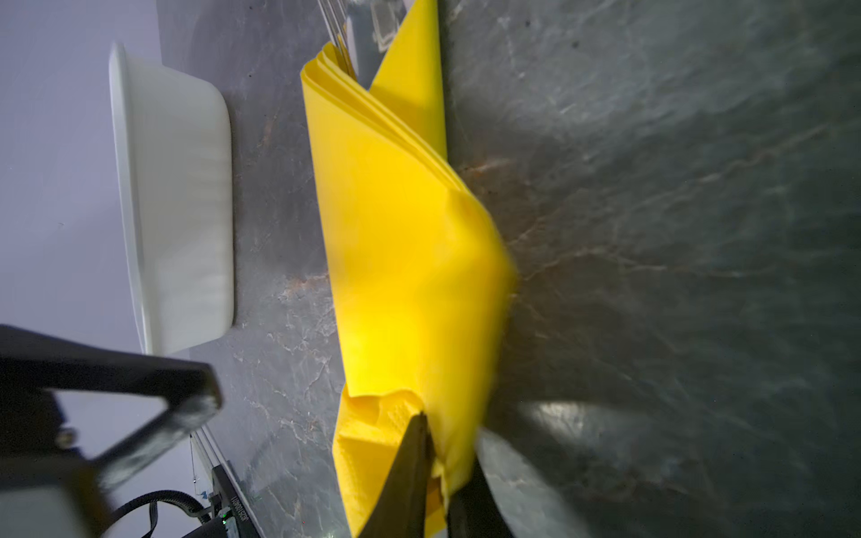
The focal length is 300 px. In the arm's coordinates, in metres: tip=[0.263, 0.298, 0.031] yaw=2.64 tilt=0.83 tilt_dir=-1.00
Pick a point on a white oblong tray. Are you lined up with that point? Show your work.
White oblong tray: at (171, 122)
Going straight down, the gripper lands at: (467, 406)
Error right in the picture ≈ -0.237 m
Error up in the picture ≈ 0.130 m
Picture right, in the arm's axes = (cos(yaw), sin(yaw)) = (cos(2.64), sin(2.64)) = (-0.877, 0.481)
Picture up, in the arm's axes = (-sin(yaw), cos(yaw)) = (-0.481, -0.877)
Move = error right * picture right + error up * picture up = -0.237 * (-0.877, 0.481) + 0.130 * (-0.481, -0.877) = (0.145, -0.228) m
Target = tip + move = (0.263, 0.298) + (0.145, -0.228) = (0.408, 0.070) m
Length of the move = sqrt(0.145^2 + (-0.228)^2) = 0.270 m
Lined up (within 0.02 m)? 0.270 >= 0.02, so no
